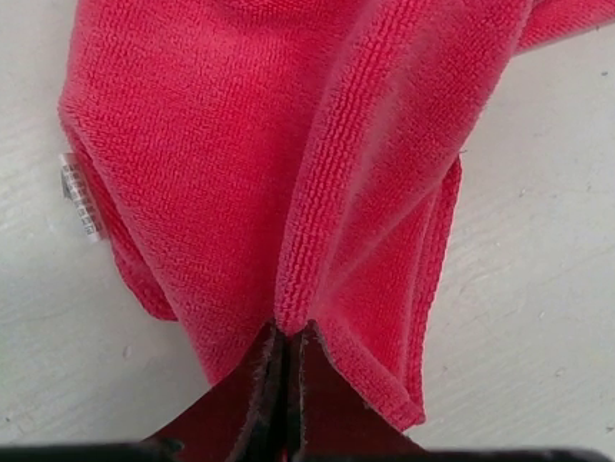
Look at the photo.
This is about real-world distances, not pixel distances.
1. Kindly provide the distance between pixel (130, 236) and pixel (531, 299).
About 14.5 centimetres.
2. Measure pixel (170, 282) to pixel (240, 325), straight line.
About 2.3 centimetres.
3. Would pixel (170, 282) be farther from the viewpoint than pixel (569, 158)? Reply YES or NO.
NO.
4. Pick the farther one: pixel (602, 29) or pixel (130, 236).
Pixel (602, 29).
5. delta depth pixel (531, 299) vs pixel (266, 375)?
About 10.4 centimetres.
6. Depth of pixel (240, 325) from the viewer?
About 15.7 centimetres.
